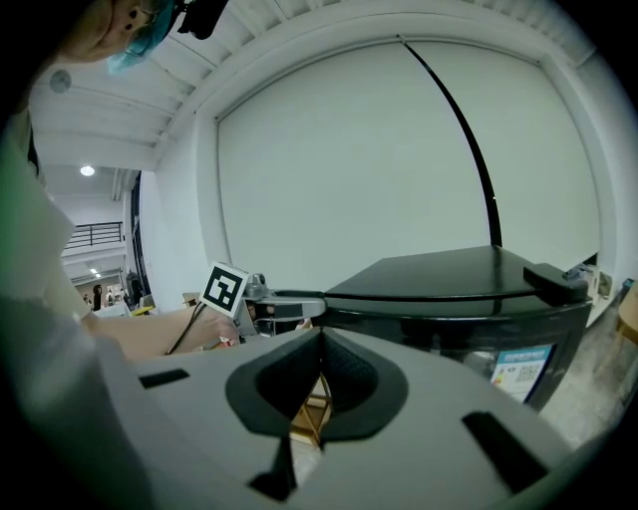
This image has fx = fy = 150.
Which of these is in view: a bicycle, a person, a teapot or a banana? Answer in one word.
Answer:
Person
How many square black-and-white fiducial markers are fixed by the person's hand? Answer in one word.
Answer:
One
Is the surface at <418, 149> in front of the surface at <232, 303>, as seen from the camera?
Answer:
No.
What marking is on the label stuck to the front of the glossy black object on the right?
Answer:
The label has a QR code printed on it.
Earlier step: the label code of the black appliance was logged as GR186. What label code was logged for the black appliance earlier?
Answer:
The label code logged for the black appliance was GR186.
